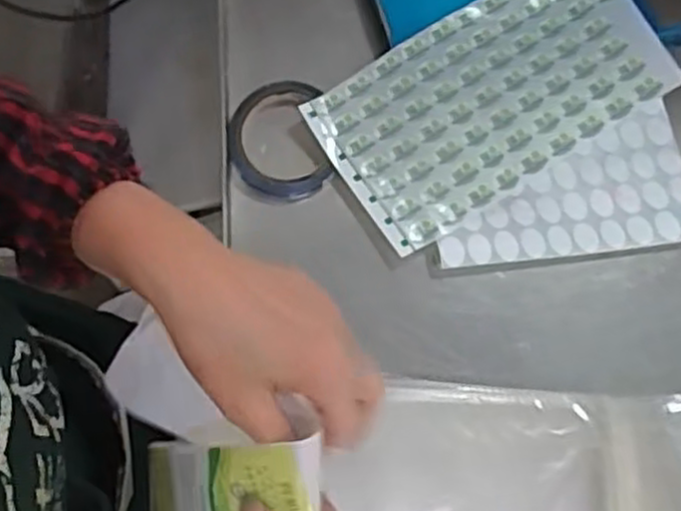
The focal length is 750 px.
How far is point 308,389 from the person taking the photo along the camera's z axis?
356 millimetres

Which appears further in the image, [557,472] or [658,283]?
[658,283]

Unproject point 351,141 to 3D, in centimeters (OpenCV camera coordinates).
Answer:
(0.7, -8.8, 57.4)

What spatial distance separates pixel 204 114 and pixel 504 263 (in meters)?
0.90

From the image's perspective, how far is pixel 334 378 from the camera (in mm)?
357

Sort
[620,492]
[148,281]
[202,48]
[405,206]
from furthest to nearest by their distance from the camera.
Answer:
[202,48] → [405,206] → [620,492] → [148,281]

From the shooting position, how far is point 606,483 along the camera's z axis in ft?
1.69

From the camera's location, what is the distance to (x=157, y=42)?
4.164 ft

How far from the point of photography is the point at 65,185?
0.34 meters

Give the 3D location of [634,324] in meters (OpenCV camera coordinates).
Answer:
(0.208, 0.048, 0.571)

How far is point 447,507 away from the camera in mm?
506

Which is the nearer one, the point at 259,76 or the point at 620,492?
the point at 620,492

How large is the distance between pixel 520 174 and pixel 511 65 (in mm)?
86

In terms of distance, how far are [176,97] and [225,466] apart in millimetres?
1056

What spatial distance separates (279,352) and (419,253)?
0.23 metres

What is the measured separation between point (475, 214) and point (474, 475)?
0.18 m

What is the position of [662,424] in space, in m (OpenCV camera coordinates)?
(0.203, 0.106, 0.515)

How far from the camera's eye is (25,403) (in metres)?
0.34

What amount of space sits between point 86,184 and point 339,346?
14.2cm

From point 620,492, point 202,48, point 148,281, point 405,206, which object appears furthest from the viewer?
point 202,48

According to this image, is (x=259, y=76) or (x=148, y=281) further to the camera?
(x=259, y=76)

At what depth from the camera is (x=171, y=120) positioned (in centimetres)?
134.6

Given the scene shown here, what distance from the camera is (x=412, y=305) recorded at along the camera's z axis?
1.834 feet
